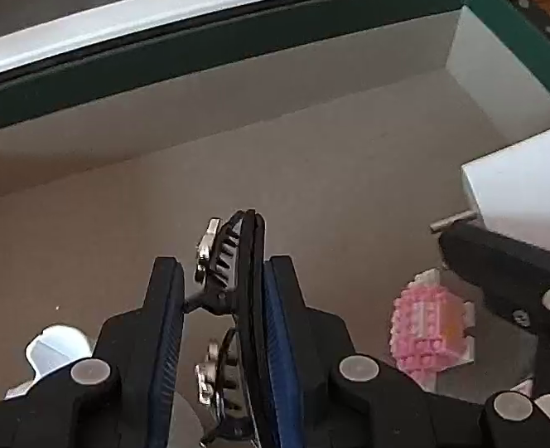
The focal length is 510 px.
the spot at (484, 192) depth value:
5.4 inches
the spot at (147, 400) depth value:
3.0 inches
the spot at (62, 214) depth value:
7.4 inches
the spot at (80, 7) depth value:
30.3 inches
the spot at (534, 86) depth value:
7.1 inches
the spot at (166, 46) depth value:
6.6 inches
